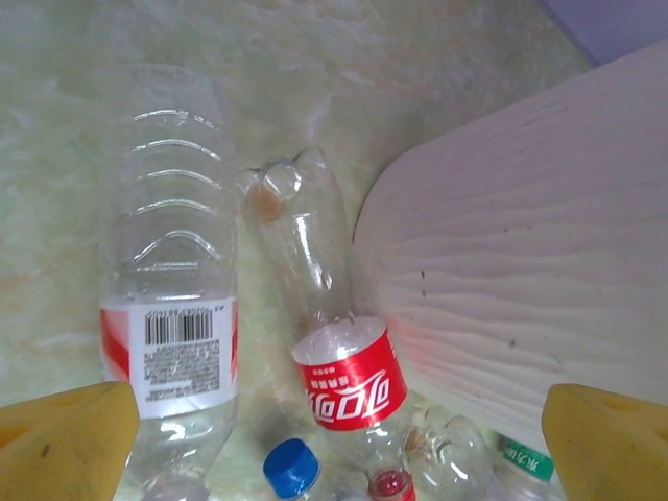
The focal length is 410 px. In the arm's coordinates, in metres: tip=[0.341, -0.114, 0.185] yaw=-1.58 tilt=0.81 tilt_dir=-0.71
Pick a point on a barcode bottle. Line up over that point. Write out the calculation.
Barcode bottle: pixel (168, 262)
Spot straight below the gripper: (207, 330)
Offset right in the image ≈ -0.017 m
Offset up in the image ≈ 0.031 m
Image right, in the arm's axes = (cos(yaw), sin(yaw)) = (cos(-1.58), sin(-1.58)) = (-0.009, -1.000)
Image up, in the arm's axes = (-sin(yaw), cos(yaw)) = (1.000, -0.009)
Move = offset right × image right + offset up × image up = -0.017 × (-0.009, -1.000) + 0.031 × (1.000, -0.009) = (0.031, 0.017) m
Target = tip + move = (0.341, -0.114) + (0.031, 0.017) = (0.372, -0.097) m
Length of the move = √(0.031² + 0.017²) = 0.035 m
Already lined up (within 0.02 m)? 0.035 ≥ 0.02, so no
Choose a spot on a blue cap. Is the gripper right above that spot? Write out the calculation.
Blue cap: pixel (289, 466)
Spot straight below the gripper: (207, 330)
Offset right in the image ≈ 0.059 m
Offset up in the image ≈ -0.083 m
Image right, in the arm's axes = (cos(yaw), sin(yaw)) = (cos(-1.58), sin(-1.58)) = (-0.009, -1.000)
Image up, in the arm's axes = (-sin(yaw), cos(yaw)) = (1.000, -0.009)
Move = offset right × image right + offset up × image up = 0.059 × (-0.009, -1.000) + (-0.083) × (1.000, -0.009) = (-0.084, -0.058) m
Target = tip + move = (0.341, -0.114) + (-0.084, -0.058) = (0.257, -0.172) m
Length of the move = √((-0.084)² + (-0.058)²) = 0.102 m
Lined up (within 0.02 m)? 0.102 ≥ 0.02, so no
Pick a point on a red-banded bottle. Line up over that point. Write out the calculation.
Red-banded bottle: pixel (314, 293)
Spot straight below the gripper: (207, 330)
Offset right in the image ≈ 0.089 m
Offset up in the image ≈ 0.015 m
Image right, in the arm's axes = (cos(yaw), sin(yaw)) = (cos(-1.58), sin(-1.58)) = (-0.009, -1.000)
Image up, in the arm's axes = (-sin(yaw), cos(yaw)) = (1.000, -0.009)
Move = offset right × image right + offset up × image up = 0.089 × (-0.009, -1.000) + 0.015 × (1.000, -0.009) = (0.014, -0.089) m
Target = tip + move = (0.341, -0.114) + (0.014, -0.089) = (0.355, -0.203) m
Length of the move = √(0.014² + (-0.089)²) = 0.090 m
Already lined up (within 0.02 m)? 0.090 ≥ 0.02, so no
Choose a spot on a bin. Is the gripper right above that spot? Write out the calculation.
Bin: pixel (511, 262)
Spot straight below the gripper: (207, 330)
Offset right in the image ≈ 0.110 m
Offset up in the image ≈ 0.032 m
Image right, in the arm's axes = (cos(yaw), sin(yaw)) = (cos(-1.58), sin(-1.58)) = (-0.009, -1.000)
Image up, in the arm's axes = (-sin(yaw), cos(yaw)) = (1.000, -0.009)
Move = offset right × image right + offset up × image up = 0.110 × (-0.009, -1.000) + 0.032 × (1.000, -0.009) = (0.031, -0.110) m
Target = tip + move = (0.341, -0.114) + (0.031, -0.110) = (0.372, -0.224) m
Length of the move = √(0.031² + (-0.110)²) = 0.114 m
Lined up (within 0.02 m)? 0.114 ≥ 0.02, so no
